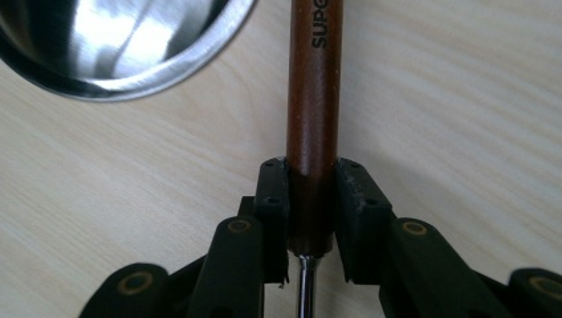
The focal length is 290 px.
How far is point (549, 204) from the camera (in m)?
0.115
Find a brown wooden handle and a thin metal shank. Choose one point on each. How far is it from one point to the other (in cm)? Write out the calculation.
Brown wooden handle: pixel (314, 126), depth ≈ 8.6 cm
Thin metal shank: pixel (305, 286), depth ≈ 8.8 cm
Offset across the image ≈ 4.9 cm
Depth offset = 8.8 - 8.6 = 0.2 cm
Total distance = √(offset across the image² + depth offset²) = √(4.9² + 0.2²) = 4.9 cm
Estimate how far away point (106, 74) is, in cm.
13.3
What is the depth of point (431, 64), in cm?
12.1
